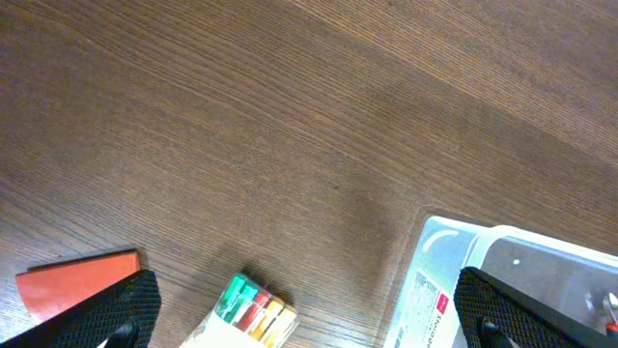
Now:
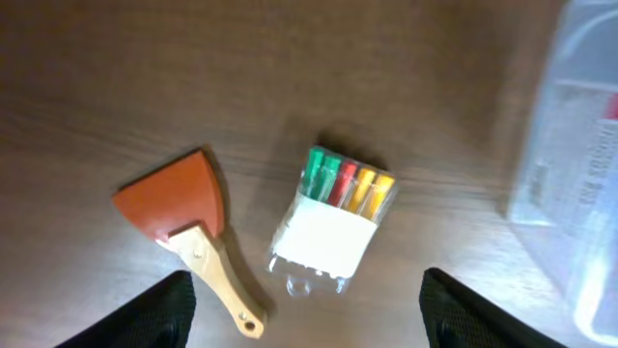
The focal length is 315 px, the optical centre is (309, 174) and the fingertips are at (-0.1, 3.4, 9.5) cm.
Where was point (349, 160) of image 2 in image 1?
[263, 292]
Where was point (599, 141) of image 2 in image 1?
[433, 325]
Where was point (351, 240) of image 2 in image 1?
out of view
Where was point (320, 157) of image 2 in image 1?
[241, 284]
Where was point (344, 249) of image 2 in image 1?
out of view
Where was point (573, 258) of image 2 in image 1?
out of view
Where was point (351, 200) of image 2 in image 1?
[257, 328]
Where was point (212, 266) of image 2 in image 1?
out of view
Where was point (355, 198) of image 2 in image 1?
[261, 327]
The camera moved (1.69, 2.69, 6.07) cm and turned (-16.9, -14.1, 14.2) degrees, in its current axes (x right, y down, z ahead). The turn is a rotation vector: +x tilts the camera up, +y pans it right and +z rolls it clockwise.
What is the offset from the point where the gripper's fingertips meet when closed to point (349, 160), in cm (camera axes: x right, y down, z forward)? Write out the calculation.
Match in image 1: (263, 292)
Lens distortion: small
With the camera's turn undone = (263, 292) rotated by (16.9, 14.1, -14.2) degrees = (359, 192)
Shift in y = 192 − 160 = 32 px
Pixels from centre = 192 − 174 = 18 px
Depth = (focal length × move down − pixels from centre × move ahead) ÷ shift = (315 × 2.69 − 18 × 6.07) ÷ 32 = (847.35 − 109.26) ÷ 32 = 738.09 ÷ 32 = 23.1 cm
Right of the camera = (x − centre x) × depth ÷ focal length = (349 − 309) × 23.1 ÷ 315 = 2.9 cm
Down from the camera = (y − centre y) × depth ÷ focal length = (160 − 174) × 23.1 ÷ 315 = -1.0 cm
Offset = (right, down, depth) − fingertips = (2.9, -1.0, 23.1) − (-0.1, 3.4, 9.5) = (3.0, -4.4, 13.6) cm
Between the fingers? no
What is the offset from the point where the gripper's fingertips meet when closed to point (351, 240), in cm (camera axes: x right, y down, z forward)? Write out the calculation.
Match in image 1: out of view, so can't triangulate
Estimated depth ≈ 23.3 cm
Right of the camera = (x − centre x) × depth ÷ focal length = (351 − 309) × 23.3 ÷ 315 = 3.1 cm
Down from the camera = (y − centre y) × depth ÷ focal length = (240 − 174) × 23.3 ÷ 315 = 4.9 cm
Offset = (right, down, depth) − fingertips = (3.1, 4.9, 23.3) − (-0.1, 3.4, 9.5) = (3.2, 1.5, 13.8) cm
Between the fingers? no
